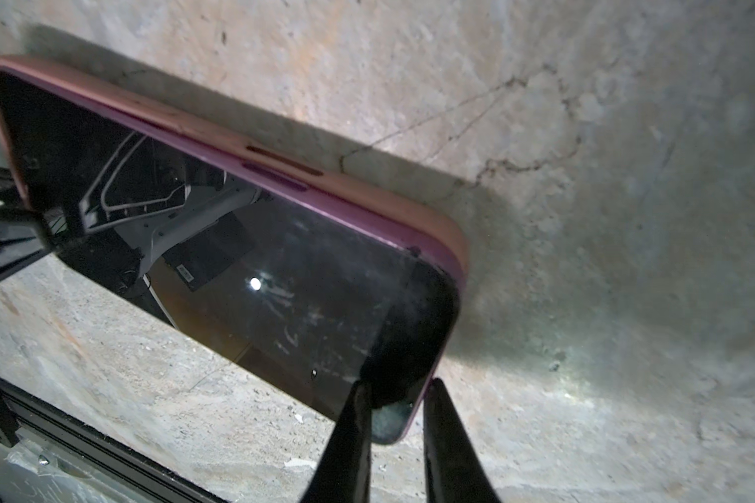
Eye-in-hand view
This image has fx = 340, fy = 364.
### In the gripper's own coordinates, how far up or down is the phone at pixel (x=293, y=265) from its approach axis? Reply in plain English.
For the arm to point straight at the phone at pixel (x=293, y=265), its up/down shift in the gripper frame is 3.3 cm up.

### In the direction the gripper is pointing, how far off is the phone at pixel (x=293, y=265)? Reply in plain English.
Moving straight along its axis, the tool tip reaches the level of the phone at pixel (x=293, y=265) after 1.3 cm.

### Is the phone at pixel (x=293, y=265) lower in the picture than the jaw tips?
No.

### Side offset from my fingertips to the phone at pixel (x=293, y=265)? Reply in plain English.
For the fingers to line up with the phone at pixel (x=293, y=265), the hand should shift 2.6 cm to the left.

